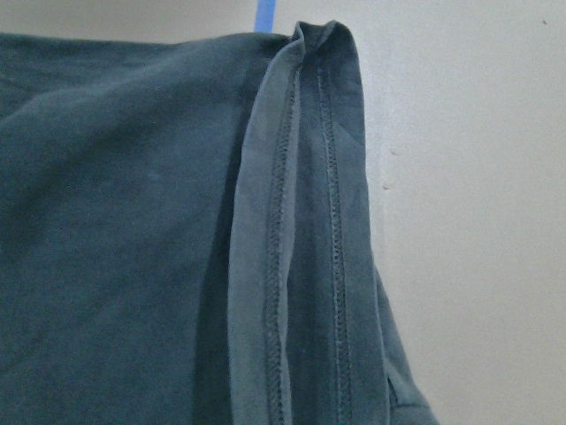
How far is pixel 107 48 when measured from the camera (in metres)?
0.196

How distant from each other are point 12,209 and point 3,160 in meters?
0.020

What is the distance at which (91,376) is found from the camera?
0.156 m

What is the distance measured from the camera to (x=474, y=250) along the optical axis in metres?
0.215

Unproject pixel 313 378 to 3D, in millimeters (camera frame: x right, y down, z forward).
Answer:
(12, 69, 170)

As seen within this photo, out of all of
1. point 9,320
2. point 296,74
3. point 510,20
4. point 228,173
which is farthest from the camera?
point 510,20

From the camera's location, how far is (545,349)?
8.16 inches

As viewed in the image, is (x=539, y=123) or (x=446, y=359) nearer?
(x=446, y=359)

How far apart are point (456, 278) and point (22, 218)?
0.659 feet

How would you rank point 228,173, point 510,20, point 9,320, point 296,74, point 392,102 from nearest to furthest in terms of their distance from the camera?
point 9,320, point 228,173, point 296,74, point 392,102, point 510,20

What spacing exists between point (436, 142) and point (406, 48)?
0.203ft

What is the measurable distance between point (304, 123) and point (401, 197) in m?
0.064

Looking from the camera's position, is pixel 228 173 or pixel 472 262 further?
pixel 472 262

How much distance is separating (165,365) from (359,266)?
0.092m

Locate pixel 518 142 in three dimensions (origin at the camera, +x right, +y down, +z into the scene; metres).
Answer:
(0.139, -0.041, 0.242)

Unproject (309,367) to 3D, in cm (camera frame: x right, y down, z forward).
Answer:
(1.1, 6.6, 17.1)

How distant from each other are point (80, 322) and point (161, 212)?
0.053 meters

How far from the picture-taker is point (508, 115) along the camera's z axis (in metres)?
0.246

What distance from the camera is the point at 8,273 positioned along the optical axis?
0.526ft

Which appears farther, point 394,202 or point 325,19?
point 325,19

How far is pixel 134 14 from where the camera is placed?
0.699 feet

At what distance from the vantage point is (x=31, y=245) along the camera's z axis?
0.164 metres

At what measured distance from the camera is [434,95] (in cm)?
23.9
